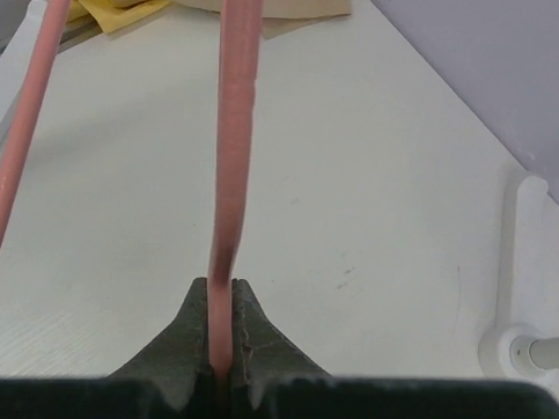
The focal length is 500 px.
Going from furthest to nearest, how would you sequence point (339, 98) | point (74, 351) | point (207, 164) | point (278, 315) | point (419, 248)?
1. point (339, 98)
2. point (419, 248)
3. point (207, 164)
4. point (278, 315)
5. point (74, 351)

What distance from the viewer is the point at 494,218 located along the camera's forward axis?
1.726 ft

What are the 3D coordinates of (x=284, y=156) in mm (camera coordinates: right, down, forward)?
(3, -50, 483)

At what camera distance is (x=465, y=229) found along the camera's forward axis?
51.0 centimetres

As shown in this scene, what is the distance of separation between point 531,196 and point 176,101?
366 millimetres

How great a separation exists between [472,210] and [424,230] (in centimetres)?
6.2

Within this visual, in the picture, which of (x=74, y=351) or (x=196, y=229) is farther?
(x=196, y=229)

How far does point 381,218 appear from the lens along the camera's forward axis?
48.9 cm

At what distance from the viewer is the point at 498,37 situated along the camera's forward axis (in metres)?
0.509

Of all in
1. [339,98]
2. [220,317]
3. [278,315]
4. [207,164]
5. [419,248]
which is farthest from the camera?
[339,98]

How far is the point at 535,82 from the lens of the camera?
0.506 meters

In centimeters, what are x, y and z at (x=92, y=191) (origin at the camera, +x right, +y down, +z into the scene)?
(-16.2, -1.6, 41.8)

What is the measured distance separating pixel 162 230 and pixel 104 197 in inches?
2.28

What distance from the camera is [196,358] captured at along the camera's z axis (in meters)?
0.085

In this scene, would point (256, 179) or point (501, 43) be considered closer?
point (256, 179)

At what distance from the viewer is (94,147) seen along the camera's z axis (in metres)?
0.433

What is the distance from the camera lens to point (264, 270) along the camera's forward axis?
17.18 inches

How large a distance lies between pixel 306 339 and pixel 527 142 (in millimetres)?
315

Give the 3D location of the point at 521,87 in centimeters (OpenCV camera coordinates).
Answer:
(23.5, -11.9, 51.9)

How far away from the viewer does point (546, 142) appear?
52.9cm

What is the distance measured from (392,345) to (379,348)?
0.55 inches

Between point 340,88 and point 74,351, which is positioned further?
point 340,88

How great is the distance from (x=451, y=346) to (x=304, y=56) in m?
0.319
